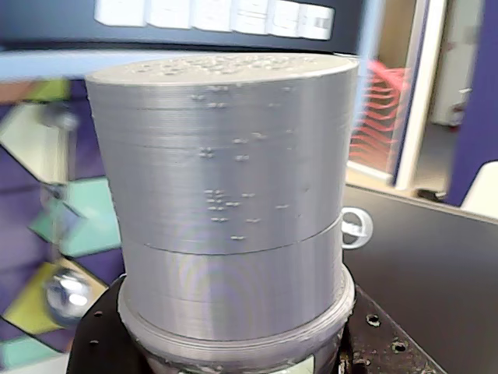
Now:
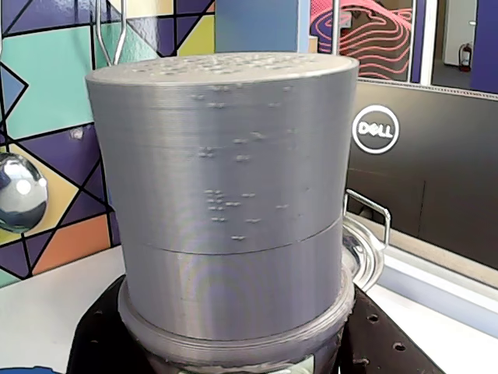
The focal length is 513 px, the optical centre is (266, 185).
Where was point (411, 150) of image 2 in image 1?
[380, 249]
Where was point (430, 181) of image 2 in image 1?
[395, 277]
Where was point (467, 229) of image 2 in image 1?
[422, 322]
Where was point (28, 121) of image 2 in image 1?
[81, 242]
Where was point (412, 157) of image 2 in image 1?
[381, 254]
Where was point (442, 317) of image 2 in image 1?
out of view
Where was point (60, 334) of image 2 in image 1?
out of view
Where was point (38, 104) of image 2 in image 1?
[90, 230]
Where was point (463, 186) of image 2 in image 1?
[422, 285]
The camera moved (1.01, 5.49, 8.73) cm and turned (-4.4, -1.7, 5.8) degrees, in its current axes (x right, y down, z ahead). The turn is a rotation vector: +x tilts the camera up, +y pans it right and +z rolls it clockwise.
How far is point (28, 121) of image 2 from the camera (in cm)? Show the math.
Match in image 1: (81, 242)
Lens distortion: too large to triangulate
Depth by eye ≈ 24.2 cm
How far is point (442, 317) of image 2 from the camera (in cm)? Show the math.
Match in image 1: out of view, so can't triangulate
Depth by eye ≈ 23.3 cm
